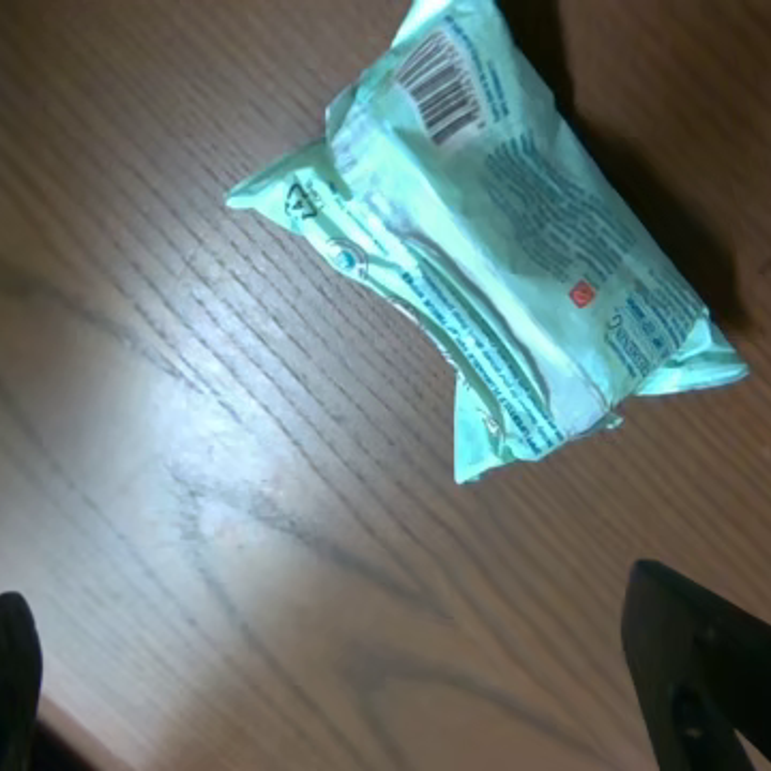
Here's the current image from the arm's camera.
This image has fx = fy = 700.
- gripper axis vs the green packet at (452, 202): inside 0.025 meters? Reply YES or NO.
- NO
